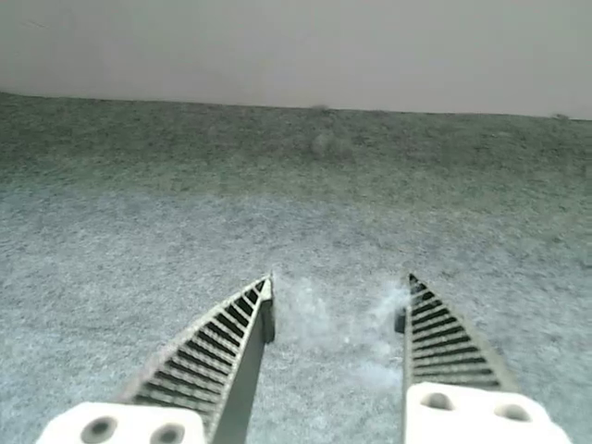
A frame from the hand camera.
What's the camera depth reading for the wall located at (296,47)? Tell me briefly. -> 41.8 centimetres, roughly.
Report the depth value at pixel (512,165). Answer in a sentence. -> Pixel (512,165) sits about 36.7 centimetres away.
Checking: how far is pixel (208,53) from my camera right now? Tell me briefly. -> Maybe 43.2 centimetres.
